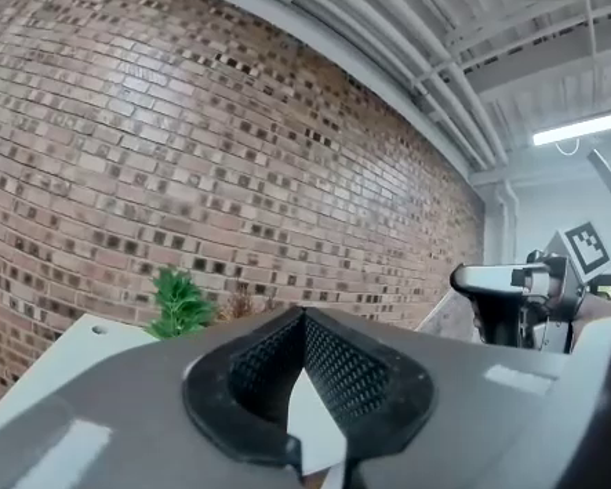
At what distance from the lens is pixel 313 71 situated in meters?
0.938

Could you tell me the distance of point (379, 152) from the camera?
1233 mm

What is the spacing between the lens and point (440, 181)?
1709mm

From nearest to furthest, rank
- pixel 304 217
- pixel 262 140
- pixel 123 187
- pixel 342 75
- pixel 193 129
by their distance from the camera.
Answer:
pixel 123 187
pixel 193 129
pixel 262 140
pixel 304 217
pixel 342 75

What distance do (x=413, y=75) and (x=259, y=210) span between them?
142.2 centimetres

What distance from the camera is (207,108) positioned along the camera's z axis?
0.692m

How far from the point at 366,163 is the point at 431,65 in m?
0.875

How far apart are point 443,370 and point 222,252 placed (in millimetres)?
823

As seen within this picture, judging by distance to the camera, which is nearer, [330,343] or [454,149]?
[330,343]

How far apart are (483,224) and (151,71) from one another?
3.841 meters

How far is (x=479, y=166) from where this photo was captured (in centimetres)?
214.0

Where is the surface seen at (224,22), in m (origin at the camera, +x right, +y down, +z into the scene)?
(-0.412, -1.096, 0.645)

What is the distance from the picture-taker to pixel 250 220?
0.839m

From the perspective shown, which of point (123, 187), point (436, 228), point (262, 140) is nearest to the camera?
point (123, 187)

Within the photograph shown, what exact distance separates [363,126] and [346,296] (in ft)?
3.381

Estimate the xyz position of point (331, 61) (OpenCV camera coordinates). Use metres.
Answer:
(0.177, -1.137, 0.999)

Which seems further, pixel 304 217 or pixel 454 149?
pixel 454 149

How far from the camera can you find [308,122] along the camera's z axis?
0.947 meters

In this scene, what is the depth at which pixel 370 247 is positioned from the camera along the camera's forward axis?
1.213 meters

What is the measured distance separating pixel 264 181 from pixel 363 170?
2.071 feet

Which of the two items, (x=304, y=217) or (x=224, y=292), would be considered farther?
(x=304, y=217)

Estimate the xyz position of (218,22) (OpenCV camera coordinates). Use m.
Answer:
(-0.435, -1.083, 0.631)

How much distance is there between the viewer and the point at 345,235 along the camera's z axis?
110.7cm
